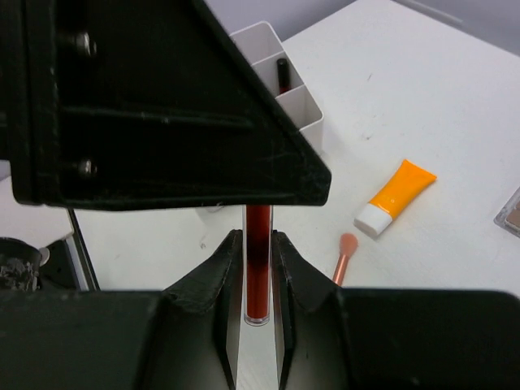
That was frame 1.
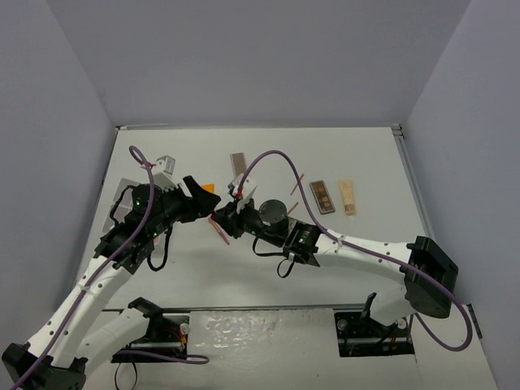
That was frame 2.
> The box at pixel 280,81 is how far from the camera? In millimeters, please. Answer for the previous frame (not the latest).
435
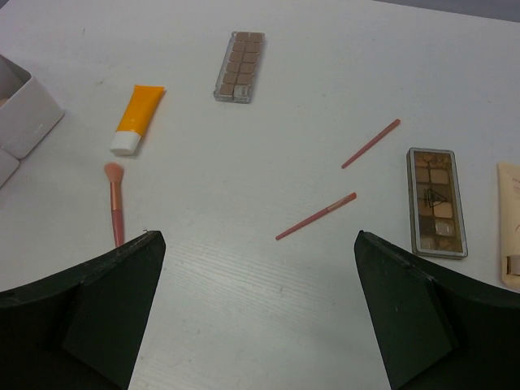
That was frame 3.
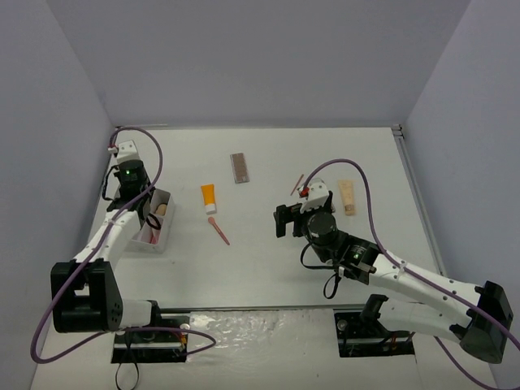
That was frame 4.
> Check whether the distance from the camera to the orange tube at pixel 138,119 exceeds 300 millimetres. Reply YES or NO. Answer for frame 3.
YES
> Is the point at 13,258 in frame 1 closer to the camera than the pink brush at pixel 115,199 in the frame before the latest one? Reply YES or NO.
YES
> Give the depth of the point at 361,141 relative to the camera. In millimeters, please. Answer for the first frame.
453
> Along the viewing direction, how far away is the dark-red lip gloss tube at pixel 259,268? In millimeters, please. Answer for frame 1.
141
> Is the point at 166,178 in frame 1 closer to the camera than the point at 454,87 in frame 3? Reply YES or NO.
YES
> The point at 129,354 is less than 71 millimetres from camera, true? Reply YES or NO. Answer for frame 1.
YES
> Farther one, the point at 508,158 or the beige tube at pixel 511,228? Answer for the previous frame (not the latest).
point at 508,158
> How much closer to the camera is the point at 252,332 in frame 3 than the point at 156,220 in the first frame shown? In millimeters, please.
127
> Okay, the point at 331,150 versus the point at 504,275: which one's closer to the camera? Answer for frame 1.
point at 504,275
